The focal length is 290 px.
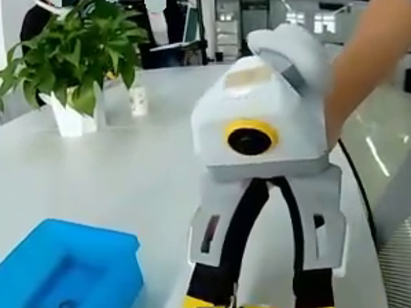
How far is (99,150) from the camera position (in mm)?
582

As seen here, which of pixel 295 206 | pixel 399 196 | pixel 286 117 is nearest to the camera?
pixel 286 117

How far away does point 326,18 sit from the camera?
5093 millimetres

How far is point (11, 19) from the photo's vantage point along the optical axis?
7.775ft

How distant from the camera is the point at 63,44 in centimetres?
54.1

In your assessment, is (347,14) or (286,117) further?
(347,14)

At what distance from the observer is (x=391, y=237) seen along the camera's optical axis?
0.26 m

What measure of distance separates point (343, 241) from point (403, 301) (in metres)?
0.14

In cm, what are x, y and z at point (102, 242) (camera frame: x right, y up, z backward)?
(-9.7, -8.0, -25.0)

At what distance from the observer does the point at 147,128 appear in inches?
26.65

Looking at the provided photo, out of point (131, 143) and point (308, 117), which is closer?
point (308, 117)

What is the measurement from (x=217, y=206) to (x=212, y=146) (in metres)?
0.05

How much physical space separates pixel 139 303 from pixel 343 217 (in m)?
0.19

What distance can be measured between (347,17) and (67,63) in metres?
6.04

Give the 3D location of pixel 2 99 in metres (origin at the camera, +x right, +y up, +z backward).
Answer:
(-0.463, 0.131, -0.533)

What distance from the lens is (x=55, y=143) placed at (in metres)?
0.66

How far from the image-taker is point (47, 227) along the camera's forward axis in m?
0.26

